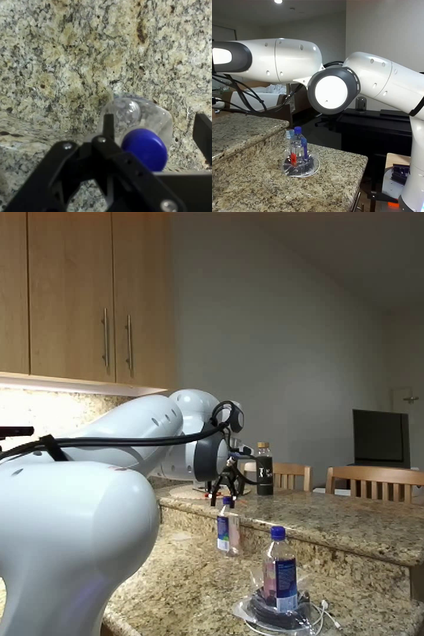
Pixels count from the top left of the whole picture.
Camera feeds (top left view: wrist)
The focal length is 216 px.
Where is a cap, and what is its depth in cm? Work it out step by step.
Location: (145, 148)
Endpoints: (127, 133), (166, 162)
Span in pixels = √((166 - 127)² + (162 - 133)²) = 49 px
Actual span ≈ 3.1 cm
Depth = focal length × actual span / span in pixels = 216 × 3.1 / 49 = 13.7 cm
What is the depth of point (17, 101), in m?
0.305
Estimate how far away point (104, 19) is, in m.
0.298
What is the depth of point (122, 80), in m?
0.308
